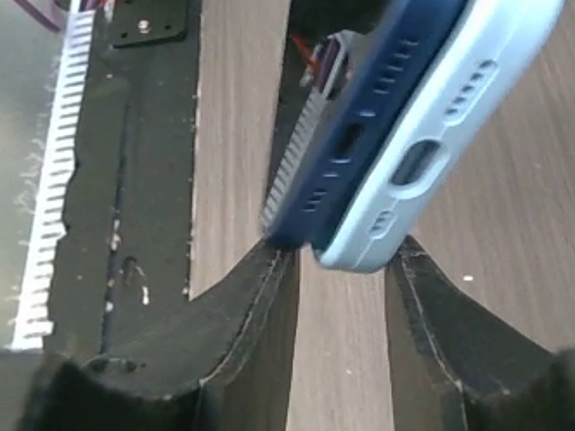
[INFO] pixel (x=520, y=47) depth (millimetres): 88
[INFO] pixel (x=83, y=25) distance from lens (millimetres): 623
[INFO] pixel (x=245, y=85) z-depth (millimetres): 549
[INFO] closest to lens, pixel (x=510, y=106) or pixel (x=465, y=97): pixel (x=465, y=97)
